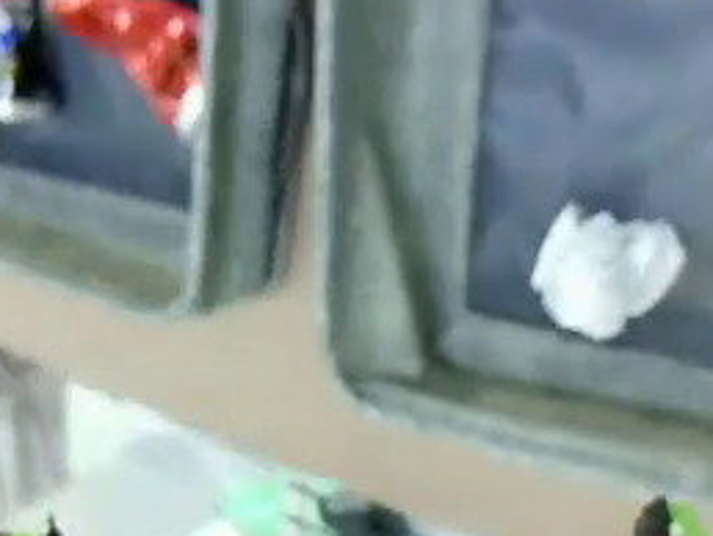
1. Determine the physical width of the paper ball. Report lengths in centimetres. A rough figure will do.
About 6 centimeters.
